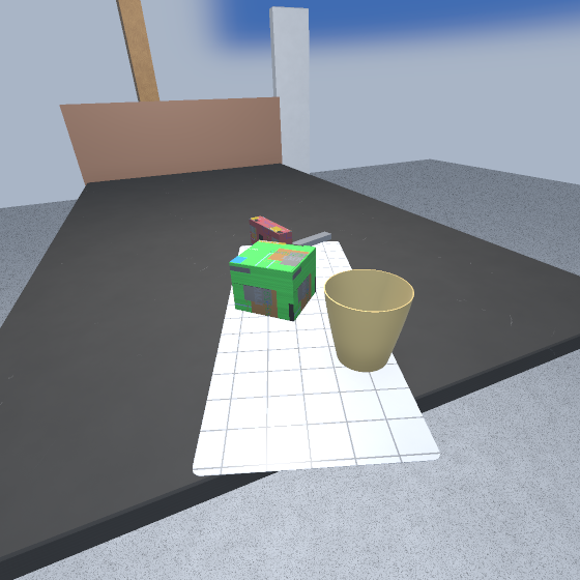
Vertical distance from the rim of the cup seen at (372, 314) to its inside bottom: 8.8 cm
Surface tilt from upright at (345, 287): 9 degrees
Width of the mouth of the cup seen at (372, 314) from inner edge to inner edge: 9.2 cm
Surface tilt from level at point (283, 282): 90 degrees
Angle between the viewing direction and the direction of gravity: 61 degrees
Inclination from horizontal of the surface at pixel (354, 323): 81 degrees
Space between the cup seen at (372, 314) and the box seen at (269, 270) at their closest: 6.3 cm
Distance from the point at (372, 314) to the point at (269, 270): 17.0 cm
